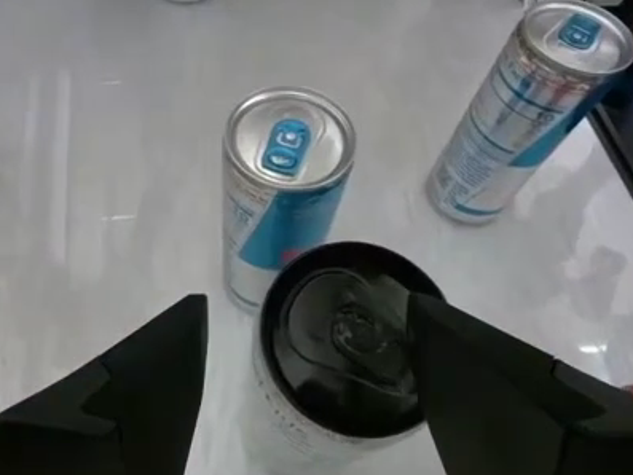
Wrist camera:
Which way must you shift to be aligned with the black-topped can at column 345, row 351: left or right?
Right.
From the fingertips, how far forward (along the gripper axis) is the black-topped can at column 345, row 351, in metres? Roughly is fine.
Roughly 0.02 metres.
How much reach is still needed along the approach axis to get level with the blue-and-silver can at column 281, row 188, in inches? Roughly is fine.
Roughly 3 inches.
